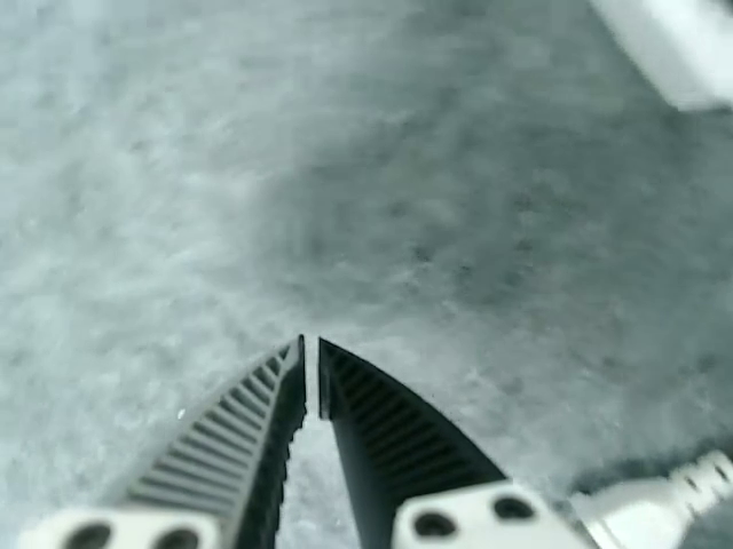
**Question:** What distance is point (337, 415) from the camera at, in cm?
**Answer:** 10.7

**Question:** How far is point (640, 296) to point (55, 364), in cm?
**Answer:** 16.2

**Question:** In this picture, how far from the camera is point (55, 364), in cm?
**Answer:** 15.3

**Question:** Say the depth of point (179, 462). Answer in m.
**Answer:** 0.084

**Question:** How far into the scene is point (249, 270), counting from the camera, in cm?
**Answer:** 13.8

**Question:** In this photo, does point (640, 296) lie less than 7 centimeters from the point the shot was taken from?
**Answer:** nope

